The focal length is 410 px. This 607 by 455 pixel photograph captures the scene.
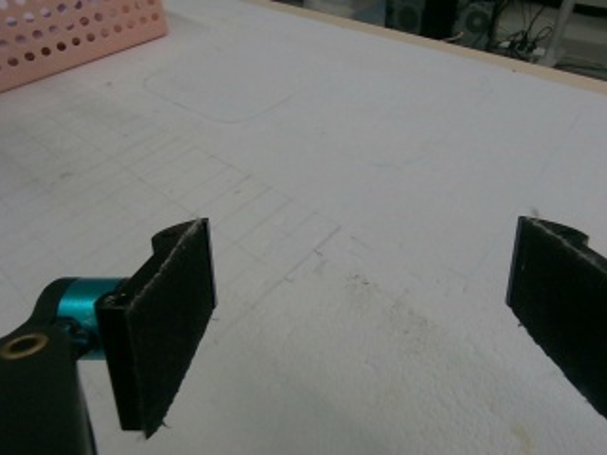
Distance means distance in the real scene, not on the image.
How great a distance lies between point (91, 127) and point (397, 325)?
11.51 inches

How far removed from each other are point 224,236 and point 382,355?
113 mm

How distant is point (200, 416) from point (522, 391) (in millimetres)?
133

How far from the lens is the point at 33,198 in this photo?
0.280 metres

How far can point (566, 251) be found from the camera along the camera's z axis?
0.080 m

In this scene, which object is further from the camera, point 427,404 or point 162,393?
point 427,404

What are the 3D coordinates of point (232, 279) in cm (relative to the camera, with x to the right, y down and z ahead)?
(-3.7, 2.7, 21.9)

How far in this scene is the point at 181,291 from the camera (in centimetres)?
8.5

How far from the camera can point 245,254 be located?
0.231 m

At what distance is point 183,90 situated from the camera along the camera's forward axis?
0.381 m

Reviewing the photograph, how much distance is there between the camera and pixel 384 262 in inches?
8.68

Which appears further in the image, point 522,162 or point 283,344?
point 522,162

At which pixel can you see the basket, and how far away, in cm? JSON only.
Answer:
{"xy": [33, 38], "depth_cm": 39.0}

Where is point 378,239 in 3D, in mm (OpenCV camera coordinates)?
(43, 7, 233)

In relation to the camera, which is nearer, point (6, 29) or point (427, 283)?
point (427, 283)

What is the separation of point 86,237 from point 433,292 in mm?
201

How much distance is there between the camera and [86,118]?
1.156 feet

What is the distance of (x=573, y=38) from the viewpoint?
6.430 feet
